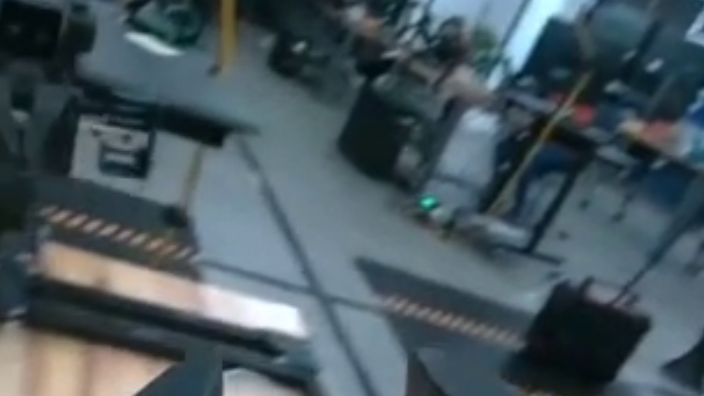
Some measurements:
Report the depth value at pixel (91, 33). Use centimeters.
Approximately 51.1 centimeters.
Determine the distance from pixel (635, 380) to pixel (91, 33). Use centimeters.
~376.5 centimeters
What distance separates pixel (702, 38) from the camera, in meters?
Roughly 5.552 meters from the viewpoint.
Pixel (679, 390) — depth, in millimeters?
3936 millimeters, roughly.
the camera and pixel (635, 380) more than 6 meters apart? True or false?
False
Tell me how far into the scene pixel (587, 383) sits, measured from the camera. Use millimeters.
3502 millimeters or so.
